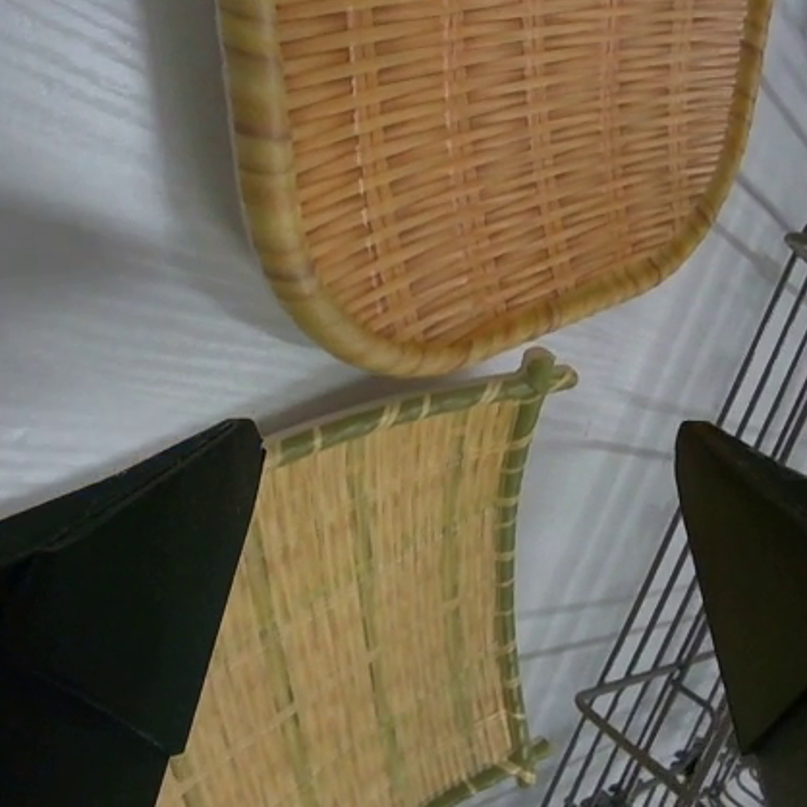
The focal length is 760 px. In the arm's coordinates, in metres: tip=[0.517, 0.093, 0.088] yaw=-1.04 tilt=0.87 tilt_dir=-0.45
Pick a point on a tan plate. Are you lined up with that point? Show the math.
Tan plate: at (495, 78)
Where the gripper would land if it went straight down: (340, 361)
Error right in the picture ≈ 0.064 m
Error up in the picture ≈ 0.058 m
Picture right, in the arm's axes = (cos(yaw), sin(yaw)) = (cos(-1.04), sin(-1.04)) = (0.506, -0.862)
Picture up, in the arm's axes = (-sin(yaw), cos(yaw)) = (0.862, 0.506)
Move = error right × picture right + error up × picture up = 0.064 × (0.506, -0.862) + 0.058 × (0.862, 0.506) = (0.082, -0.026) m
Target = tip + move = (0.517, 0.093) + (0.082, -0.026) = (0.599, 0.067) m
Length of the move = √(0.082² + (-0.026)²) = 0.086 m
Lined up (within 0.02 m)? 0.086 ≥ 0.02, so no
